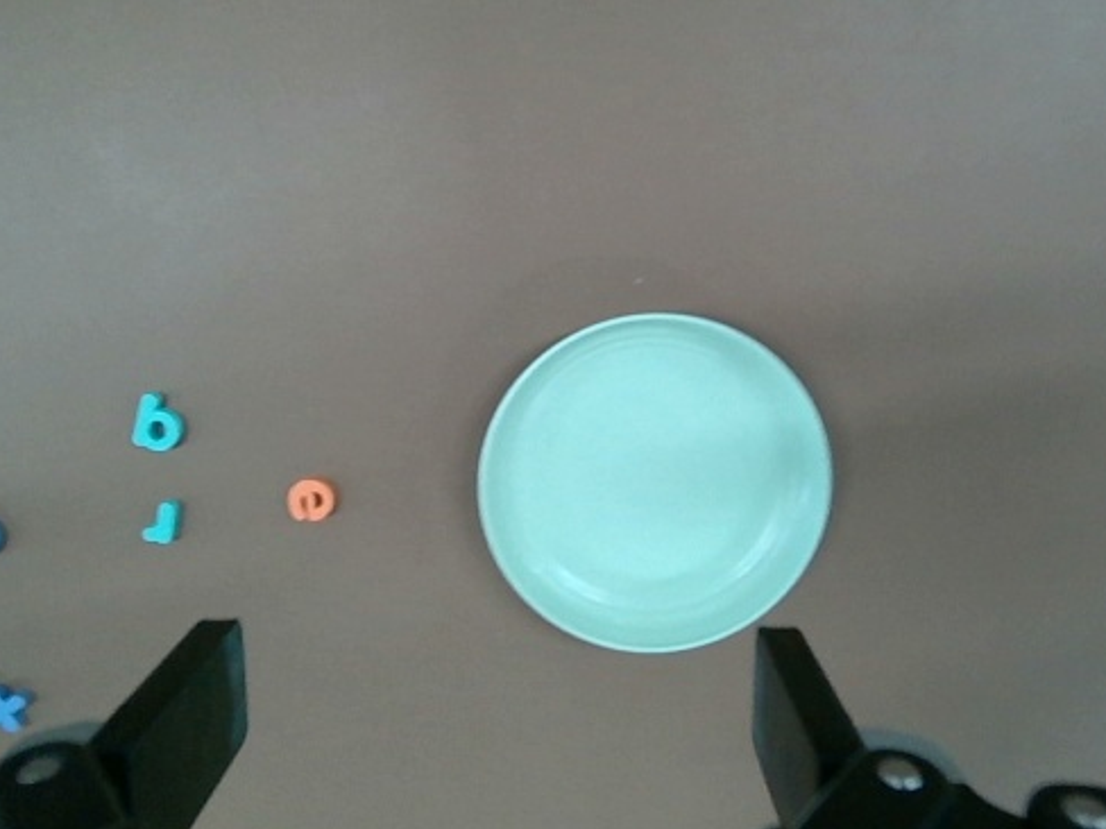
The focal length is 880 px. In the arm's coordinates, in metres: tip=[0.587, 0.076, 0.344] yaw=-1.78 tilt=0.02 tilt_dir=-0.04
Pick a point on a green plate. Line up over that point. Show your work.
Green plate: at (658, 460)
Going straight down, the gripper lands at: (542, 376)
Error right in the picture ≈ 0.067 m
Error up in the picture ≈ -0.053 m
Picture right, in the arm's axes = (cos(yaw), sin(yaw)) = (cos(-1.78), sin(-1.78)) = (-0.208, -0.978)
Picture up, in the arm's axes = (-sin(yaw), cos(yaw)) = (0.978, -0.208)
Move = error right · picture right + error up · picture up = 0.067 · (-0.208, -0.978) + (-0.053) · (0.978, -0.208) = (-0.066, -0.055) m
New position = tip + move = (0.587, 0.076) + (-0.066, -0.055) = (0.521, 0.021) m
Length of the move = √((-0.066)² + (-0.055)²) = 0.086 m
Lined up before the move (within 0.02 m)? 0.086 ≥ 0.02, so no
